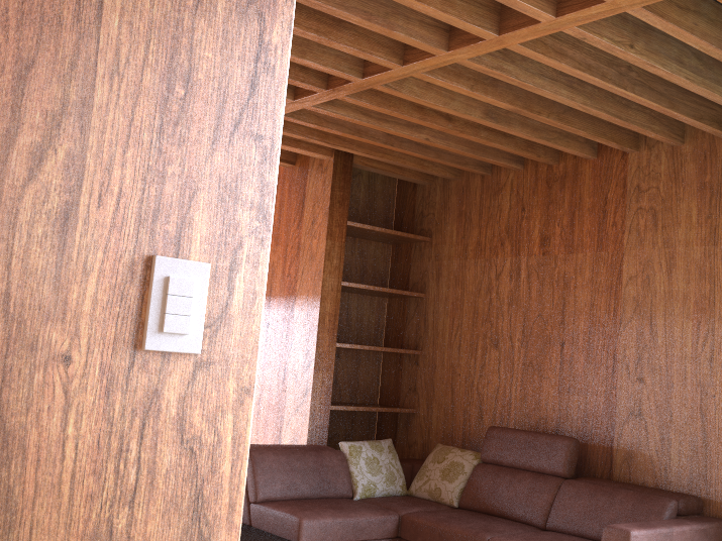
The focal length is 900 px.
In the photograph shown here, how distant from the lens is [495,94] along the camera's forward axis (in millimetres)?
4063

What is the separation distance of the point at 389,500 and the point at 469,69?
7.91 feet

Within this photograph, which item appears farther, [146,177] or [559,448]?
[559,448]

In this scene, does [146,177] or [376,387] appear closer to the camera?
[146,177]

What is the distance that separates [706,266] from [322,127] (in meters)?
2.12

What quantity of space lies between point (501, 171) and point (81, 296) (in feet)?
15.1

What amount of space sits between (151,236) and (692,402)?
3658mm

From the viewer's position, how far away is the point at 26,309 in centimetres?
112

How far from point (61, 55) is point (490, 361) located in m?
4.48

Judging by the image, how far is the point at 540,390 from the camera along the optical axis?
16.6 feet

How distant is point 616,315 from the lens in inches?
185

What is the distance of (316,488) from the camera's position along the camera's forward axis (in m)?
4.87

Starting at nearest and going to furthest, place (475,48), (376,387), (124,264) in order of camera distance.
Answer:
(124,264)
(475,48)
(376,387)

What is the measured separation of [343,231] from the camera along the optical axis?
556 cm

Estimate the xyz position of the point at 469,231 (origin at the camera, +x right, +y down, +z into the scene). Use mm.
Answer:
(692, -249, 5699)

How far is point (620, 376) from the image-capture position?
463 cm

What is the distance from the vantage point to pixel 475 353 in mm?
5513

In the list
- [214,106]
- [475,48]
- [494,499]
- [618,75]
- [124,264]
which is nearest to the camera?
[124,264]

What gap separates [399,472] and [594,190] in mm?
1971

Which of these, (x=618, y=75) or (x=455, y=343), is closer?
(x=618, y=75)

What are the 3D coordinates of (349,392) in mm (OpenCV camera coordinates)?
(-72, 817, 6066)

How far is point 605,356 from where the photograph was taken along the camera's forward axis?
15.5 ft

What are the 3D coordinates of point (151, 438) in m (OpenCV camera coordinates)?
(-0.27, 0.22, 1.21)
